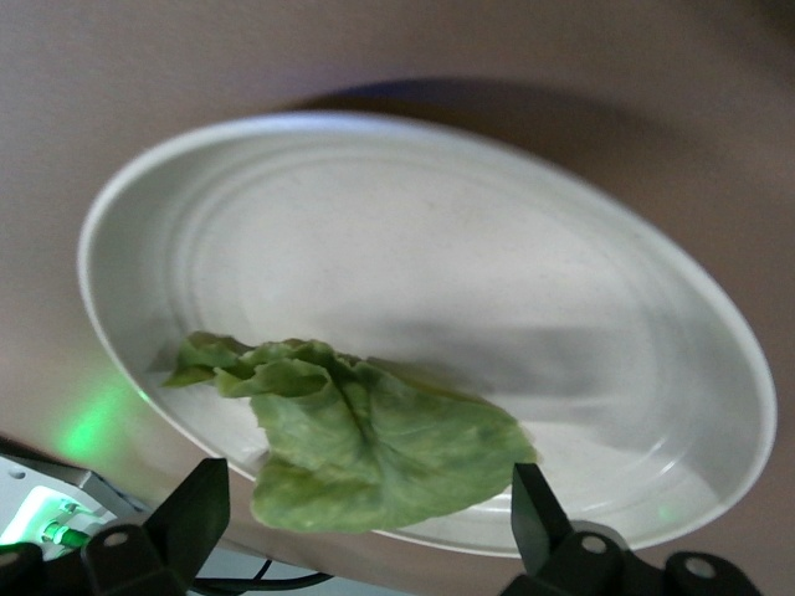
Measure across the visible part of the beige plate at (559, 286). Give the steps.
Real size ≈ 16.8 cm
Opposite edges: (78, 254), (771, 379)
Apparent size = √((771 - 78)² + (379 - 254)²) = 704 px
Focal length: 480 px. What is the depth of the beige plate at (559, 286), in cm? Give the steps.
Depth = focal length × real size / apparent size = 480 × 16.8 / 704 = 11.5 cm
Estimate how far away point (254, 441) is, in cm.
21.0
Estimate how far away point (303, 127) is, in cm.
8.6
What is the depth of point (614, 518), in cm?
17.1
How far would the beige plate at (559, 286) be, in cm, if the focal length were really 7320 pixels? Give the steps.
Depth = focal length × real size / apparent size = 7320 × 16.8 / 704 = 174.7 cm
